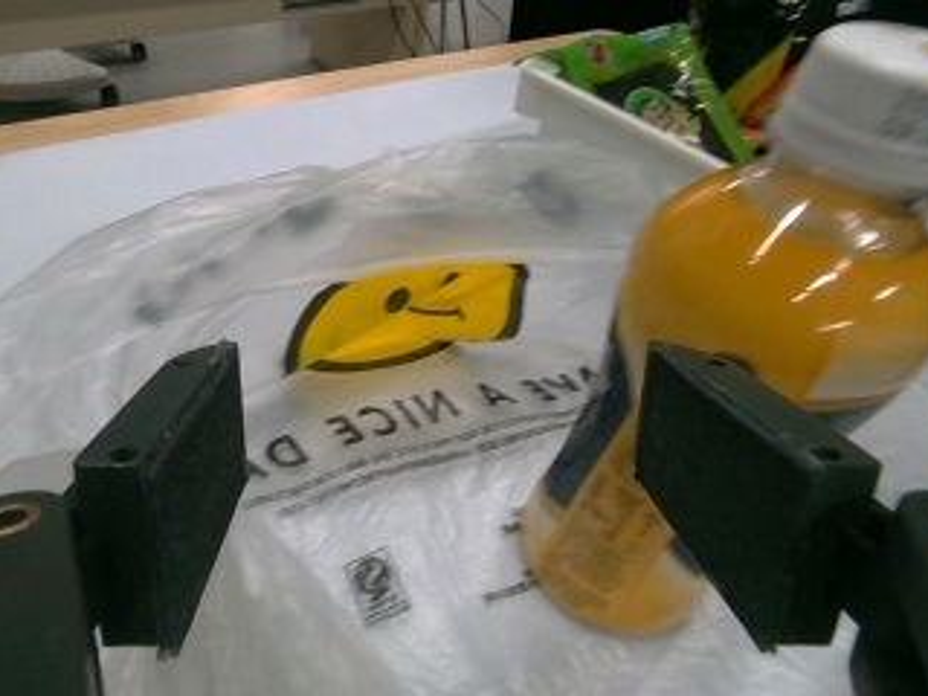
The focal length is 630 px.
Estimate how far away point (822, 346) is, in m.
0.120
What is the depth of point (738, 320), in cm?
12.6
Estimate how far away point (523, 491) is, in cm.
22.7
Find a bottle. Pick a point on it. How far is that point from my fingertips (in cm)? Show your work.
Where the fingertips would meet: pixel (431, 390), depth ≈ 11.4 cm
Bottle: pixel (778, 291), depth ≈ 12.2 cm
Forward = object depth − fingertip depth = 12.2 − 11.4 = 0.8 cm
Right of the fingertips ≈ 6.8 cm
Down from the fingertips ≈ -1.9 cm
Total distance = √(forward² + right² + down²) = √(0.8² + 6.8² + (-1.9)²) = 7.1 cm
